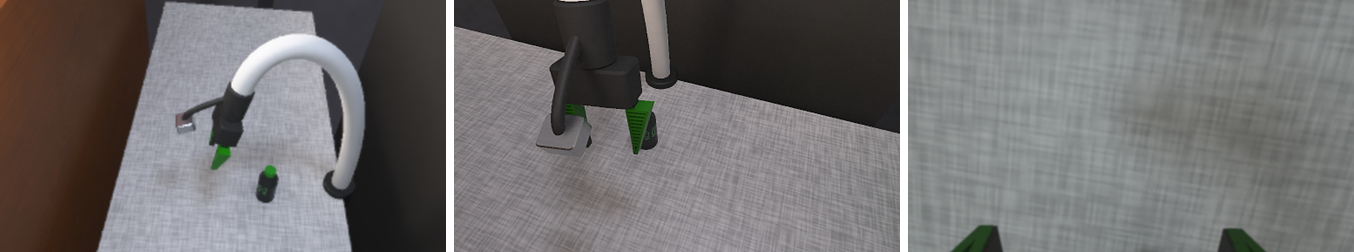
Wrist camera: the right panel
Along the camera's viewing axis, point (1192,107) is 287 mm out.
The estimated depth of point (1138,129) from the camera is 292 mm.
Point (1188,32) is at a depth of 276 mm.
